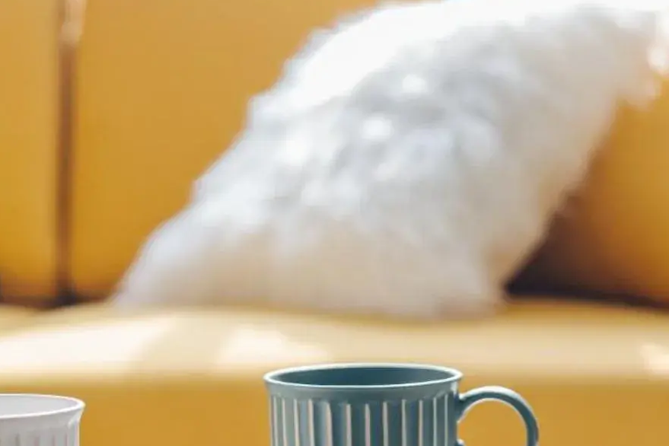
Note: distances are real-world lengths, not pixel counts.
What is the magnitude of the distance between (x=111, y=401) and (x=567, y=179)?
1.94 ft

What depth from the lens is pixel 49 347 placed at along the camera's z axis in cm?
154

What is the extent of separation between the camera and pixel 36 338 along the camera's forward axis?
1.60 meters

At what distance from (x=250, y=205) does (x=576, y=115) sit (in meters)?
0.36

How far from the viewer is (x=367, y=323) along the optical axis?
5.28 feet

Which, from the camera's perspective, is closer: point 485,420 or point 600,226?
point 485,420

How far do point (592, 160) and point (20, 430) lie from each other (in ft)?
3.80

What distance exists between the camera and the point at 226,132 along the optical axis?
207 cm

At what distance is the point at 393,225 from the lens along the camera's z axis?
1665mm

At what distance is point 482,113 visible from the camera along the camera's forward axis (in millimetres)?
1745

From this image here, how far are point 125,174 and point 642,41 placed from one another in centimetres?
69

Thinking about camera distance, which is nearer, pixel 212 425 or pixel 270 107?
pixel 212 425

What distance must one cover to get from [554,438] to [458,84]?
1.64 ft

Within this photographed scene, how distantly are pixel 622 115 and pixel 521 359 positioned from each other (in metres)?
0.46

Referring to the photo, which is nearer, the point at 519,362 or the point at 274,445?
the point at 274,445

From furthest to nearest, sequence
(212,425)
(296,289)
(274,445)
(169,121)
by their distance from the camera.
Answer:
(169,121) → (296,289) → (212,425) → (274,445)

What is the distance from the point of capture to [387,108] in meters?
1.77

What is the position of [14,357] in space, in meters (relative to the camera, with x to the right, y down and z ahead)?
(-0.30, 0.13, 1.50)

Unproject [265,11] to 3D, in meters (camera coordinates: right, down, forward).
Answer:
(-0.09, -0.28, 2.11)

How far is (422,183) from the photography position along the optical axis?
5.56 ft

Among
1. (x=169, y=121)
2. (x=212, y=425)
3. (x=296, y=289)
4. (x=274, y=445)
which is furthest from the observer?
(x=169, y=121)

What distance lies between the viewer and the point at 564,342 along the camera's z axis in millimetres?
1519

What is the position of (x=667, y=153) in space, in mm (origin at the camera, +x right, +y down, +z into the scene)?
(360, -76, 1760)
